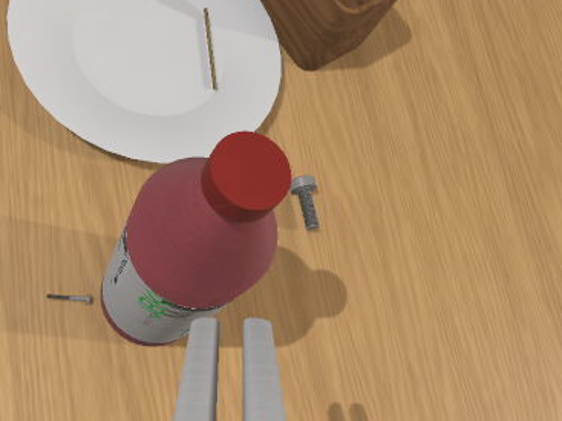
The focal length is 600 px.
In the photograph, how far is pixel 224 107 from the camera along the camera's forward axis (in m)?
0.431

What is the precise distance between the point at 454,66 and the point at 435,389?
0.937ft

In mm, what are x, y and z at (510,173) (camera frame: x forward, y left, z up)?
(528, -196, 30)

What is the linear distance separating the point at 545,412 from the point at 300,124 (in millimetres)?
285

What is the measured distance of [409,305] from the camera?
44.2 cm

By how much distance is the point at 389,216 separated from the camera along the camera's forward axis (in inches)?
18.27

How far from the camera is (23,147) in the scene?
14.76 inches

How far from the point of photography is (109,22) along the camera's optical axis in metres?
0.428

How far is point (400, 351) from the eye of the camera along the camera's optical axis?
1.395ft

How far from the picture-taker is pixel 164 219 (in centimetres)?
23.3

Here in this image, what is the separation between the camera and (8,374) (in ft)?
1.062

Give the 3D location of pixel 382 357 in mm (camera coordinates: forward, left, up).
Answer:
(418, -71, -104)

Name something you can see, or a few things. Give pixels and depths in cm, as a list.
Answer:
- plate [143,42]: 43.2 cm
- bottle [195,239]: 22.7 cm
- bolt [71,297]: 34.8 cm
